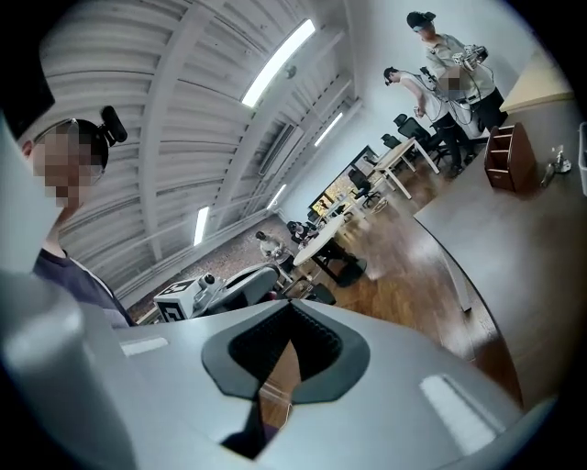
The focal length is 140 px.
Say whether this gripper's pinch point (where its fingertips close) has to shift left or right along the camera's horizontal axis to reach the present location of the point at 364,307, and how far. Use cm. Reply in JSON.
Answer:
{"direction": "right", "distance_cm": 73.4}

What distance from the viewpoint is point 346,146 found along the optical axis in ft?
14.183

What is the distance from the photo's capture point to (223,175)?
265.3cm

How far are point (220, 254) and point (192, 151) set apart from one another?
2.929 metres

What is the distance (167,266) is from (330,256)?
11.342ft

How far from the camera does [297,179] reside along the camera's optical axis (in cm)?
524.7

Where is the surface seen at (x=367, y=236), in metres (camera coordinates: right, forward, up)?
(1.404, 2.449, -0.069)

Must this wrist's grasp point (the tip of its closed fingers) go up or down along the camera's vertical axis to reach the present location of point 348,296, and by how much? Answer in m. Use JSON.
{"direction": "down", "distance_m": 0.739}

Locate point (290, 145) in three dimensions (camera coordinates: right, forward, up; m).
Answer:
(-0.070, 3.108, 2.155)

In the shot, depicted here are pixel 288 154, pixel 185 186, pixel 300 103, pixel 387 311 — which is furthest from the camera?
pixel 288 154

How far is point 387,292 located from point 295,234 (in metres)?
1.680

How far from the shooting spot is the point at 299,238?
245.7 centimetres

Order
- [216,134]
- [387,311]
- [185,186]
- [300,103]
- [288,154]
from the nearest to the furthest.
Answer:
1. [387,311]
2. [216,134]
3. [185,186]
4. [300,103]
5. [288,154]

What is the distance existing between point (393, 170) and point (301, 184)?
3386 millimetres

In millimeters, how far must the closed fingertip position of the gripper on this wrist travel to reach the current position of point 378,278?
1688

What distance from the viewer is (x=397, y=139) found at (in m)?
2.569

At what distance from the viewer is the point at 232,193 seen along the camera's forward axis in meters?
2.920

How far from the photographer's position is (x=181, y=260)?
9.040ft

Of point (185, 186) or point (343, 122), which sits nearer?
point (185, 186)

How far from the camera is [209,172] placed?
2.243m

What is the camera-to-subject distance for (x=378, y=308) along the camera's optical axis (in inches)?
42.37

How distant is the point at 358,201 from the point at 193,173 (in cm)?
467.9

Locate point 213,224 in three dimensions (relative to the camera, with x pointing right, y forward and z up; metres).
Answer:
(-2.134, 3.418, 0.221)

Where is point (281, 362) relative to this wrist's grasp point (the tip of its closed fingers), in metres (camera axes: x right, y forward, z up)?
(-0.149, 1.313, -1.632)

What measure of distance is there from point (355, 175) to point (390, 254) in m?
3.165

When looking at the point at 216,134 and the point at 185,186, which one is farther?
the point at 185,186

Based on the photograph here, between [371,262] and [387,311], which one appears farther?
[371,262]
